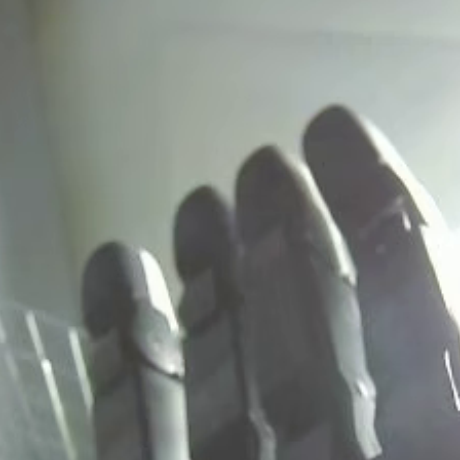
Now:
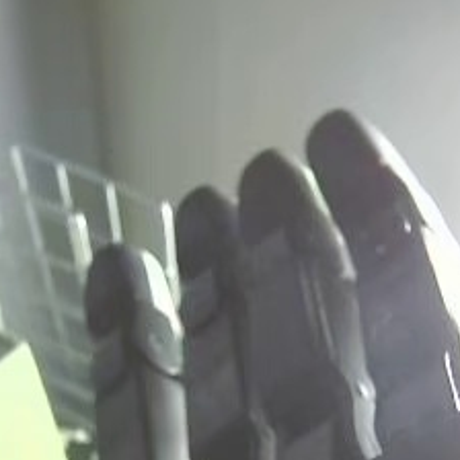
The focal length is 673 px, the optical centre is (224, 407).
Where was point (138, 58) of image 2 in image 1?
[104, 206]
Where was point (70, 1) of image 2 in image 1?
[41, 162]
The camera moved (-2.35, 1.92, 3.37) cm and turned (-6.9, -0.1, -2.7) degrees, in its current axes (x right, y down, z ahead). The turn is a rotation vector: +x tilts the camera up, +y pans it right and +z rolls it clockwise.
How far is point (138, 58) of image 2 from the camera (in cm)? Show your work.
Same point in image 1: (104, 206)
Lens distortion: small
With the camera's turn undone = (104, 206) rotated by (6.9, 0.1, 2.7) degrees = (112, 108)
Shift in y = 108 - 58 = 50 px
Pixels from centre = 108 - 407 = -299 px
Depth = (focal length * move down - pixels from centre * move ahead) / shift = (673 * 1.92 - (-299) * 3.37) / 50 = (1292.16 - (-1007.63)) / 50 = 2299.79 / 50 = 46.0 cm
